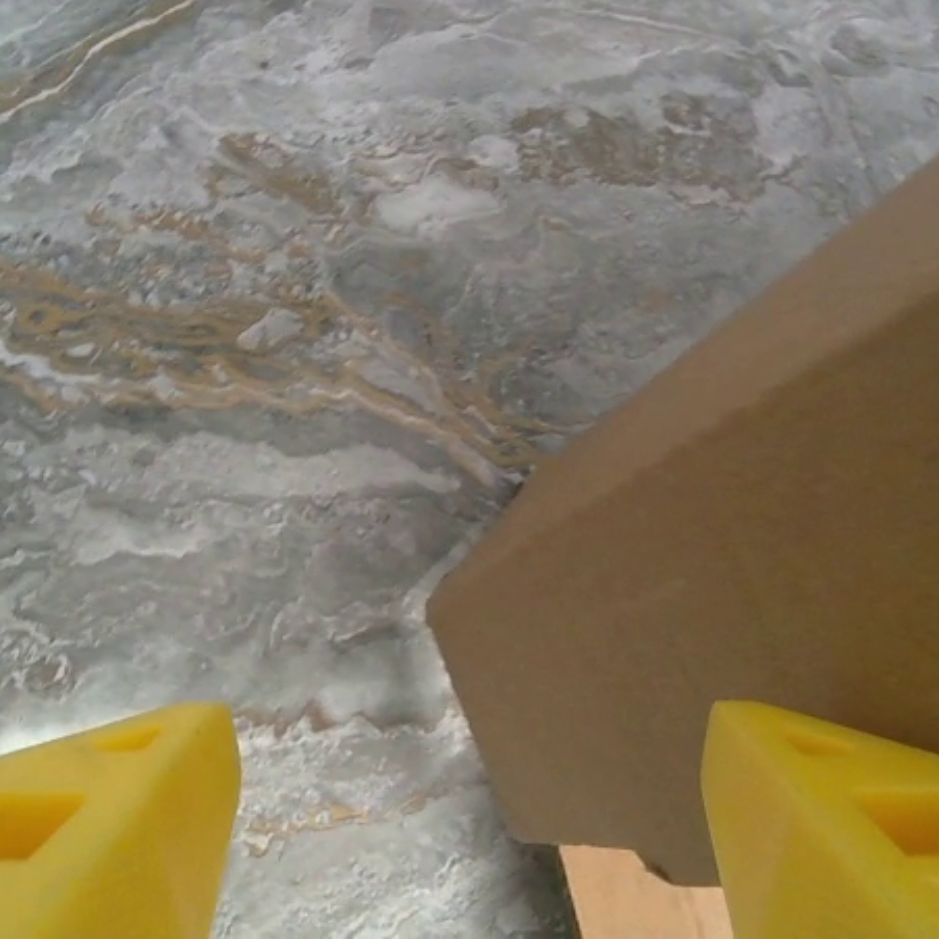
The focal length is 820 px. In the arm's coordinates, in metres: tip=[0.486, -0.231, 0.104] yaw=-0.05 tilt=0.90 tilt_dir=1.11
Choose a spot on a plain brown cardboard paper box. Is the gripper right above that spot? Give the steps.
Plain brown cardboard paper box: at (844, 518)
Spot straight below the gripper: (280, 747)
Error right in the picture ≈ 0.023 m
Error up in the picture ≈ 0.020 m
Picture right, in the arm's axes = (cos(yaw), sin(yaw)) = (cos(-0.05), sin(-0.05)) = (0.999, -0.050)
Picture up, in the arm's axes = (-sin(yaw), cos(yaw)) = (0.050, 0.999)
Move = error right × picture right + error up × picture up = 0.023 × (0.999, -0.050) + 0.020 × (0.050, 0.999) = (0.024, 0.019) m
Target = tip + move = (0.486, -0.231) + (0.024, 0.019) = (0.510, -0.212) m
Distance to move = √(0.024² + 0.019²) = 0.031 m
Lined up (within 0.02 m)? 0.031 ≥ 0.02, so no
